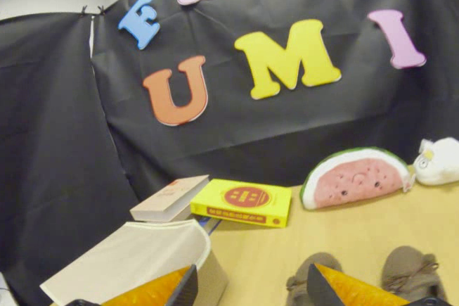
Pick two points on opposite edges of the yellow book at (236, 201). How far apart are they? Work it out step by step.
Actual size ≈ 25.3 cm
Edges: (195, 196), (289, 208)
Size in pixels = √((289 - 195)² + (208 - 196)²) = 95 px
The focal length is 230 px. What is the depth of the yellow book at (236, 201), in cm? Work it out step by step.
Depth = focal length × actual size / size in pixels = 230 × 25.3 / 95 = 61.3 cm
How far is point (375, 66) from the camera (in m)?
0.685
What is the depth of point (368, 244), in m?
0.377
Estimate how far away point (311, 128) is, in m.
0.825
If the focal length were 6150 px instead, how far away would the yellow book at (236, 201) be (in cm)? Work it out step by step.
Depth = focal length × actual size / size in pixels = 6150 × 25.3 / 95 = 1637.8 cm
